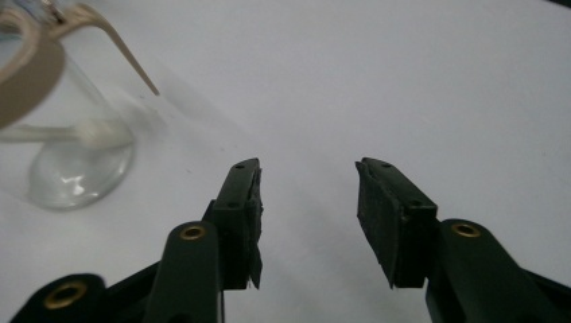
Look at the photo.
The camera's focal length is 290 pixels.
In camera coordinates, the jar located at (72, 158) has a depth of 0.212 m.
In camera coordinates, the surface at (175, 115) has a depth of 0.229 m.
In camera coordinates, the surface at (497, 101) has a depth of 0.223 m.
In camera coordinates, the surface at (492, 112) has a depth of 0.218 m.
In camera coordinates, the surface at (228, 124) has a depth of 0.222 m.
